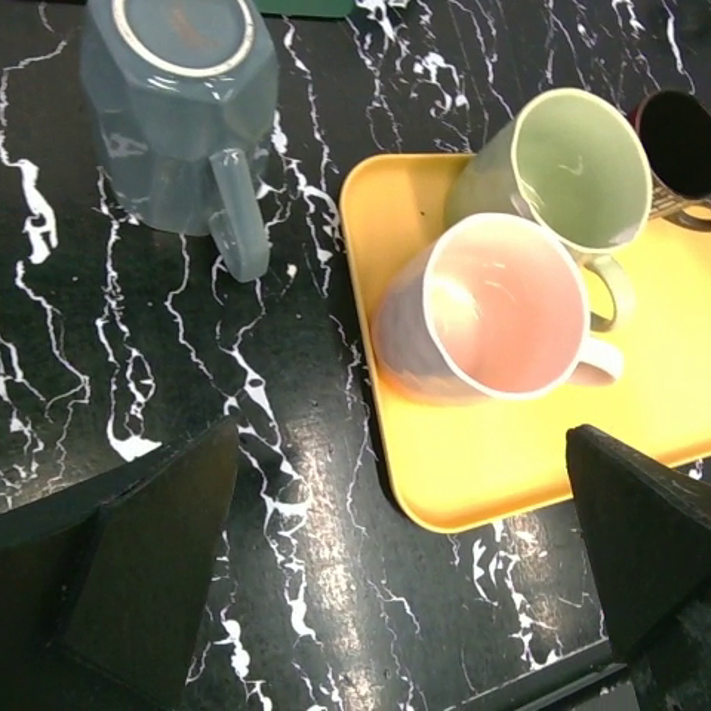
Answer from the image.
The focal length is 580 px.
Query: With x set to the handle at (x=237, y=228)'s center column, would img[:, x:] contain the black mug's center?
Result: yes
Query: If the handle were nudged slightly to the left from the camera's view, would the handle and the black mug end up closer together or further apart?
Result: further apart
